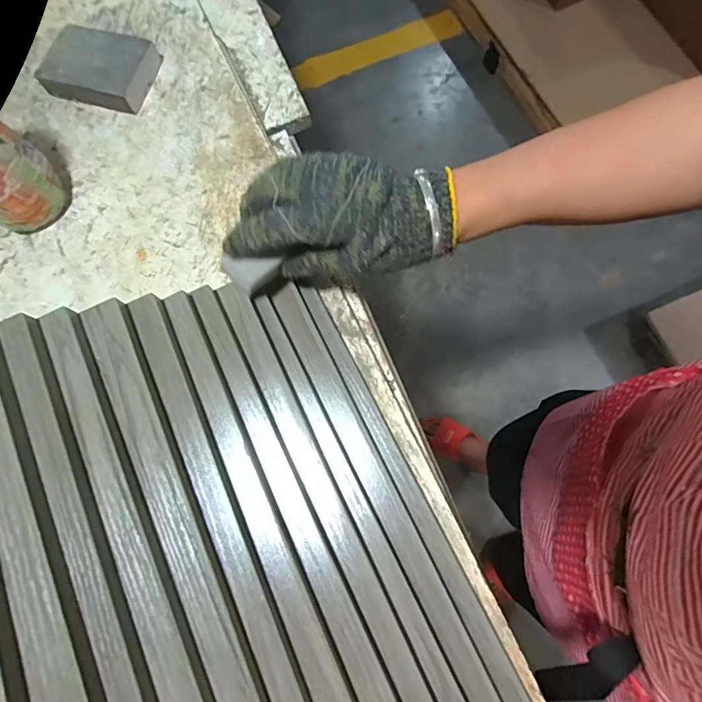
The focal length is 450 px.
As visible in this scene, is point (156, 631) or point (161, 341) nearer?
point (156, 631)

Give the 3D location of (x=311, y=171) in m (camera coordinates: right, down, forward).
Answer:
(-0.027, -0.122, 0.308)

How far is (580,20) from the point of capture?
4.663ft

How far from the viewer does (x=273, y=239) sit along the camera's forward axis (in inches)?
11.85

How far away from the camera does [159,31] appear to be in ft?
1.575

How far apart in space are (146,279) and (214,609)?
0.282m

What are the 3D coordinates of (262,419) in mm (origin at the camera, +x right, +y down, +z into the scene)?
(-61, 48, 315)

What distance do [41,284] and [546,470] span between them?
603 mm

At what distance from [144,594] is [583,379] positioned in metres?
1.355

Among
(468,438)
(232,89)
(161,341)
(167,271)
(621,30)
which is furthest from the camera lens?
(621,30)

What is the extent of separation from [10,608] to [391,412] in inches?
10.04

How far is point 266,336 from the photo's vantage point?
343 millimetres

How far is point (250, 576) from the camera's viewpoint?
26.2 cm

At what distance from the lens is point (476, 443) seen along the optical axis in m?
1.212

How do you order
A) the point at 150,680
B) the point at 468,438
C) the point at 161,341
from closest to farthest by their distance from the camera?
the point at 150,680, the point at 161,341, the point at 468,438

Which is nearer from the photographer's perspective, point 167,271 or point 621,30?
point 167,271

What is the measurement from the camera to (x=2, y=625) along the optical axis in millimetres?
206

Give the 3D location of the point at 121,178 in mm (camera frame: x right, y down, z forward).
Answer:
(-222, -166, 437)

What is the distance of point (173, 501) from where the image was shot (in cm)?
26.1

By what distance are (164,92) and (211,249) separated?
0.617 ft

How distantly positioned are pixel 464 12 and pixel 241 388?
1796mm

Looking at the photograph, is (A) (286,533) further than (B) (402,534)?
No

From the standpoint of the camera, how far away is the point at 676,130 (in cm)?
27.8
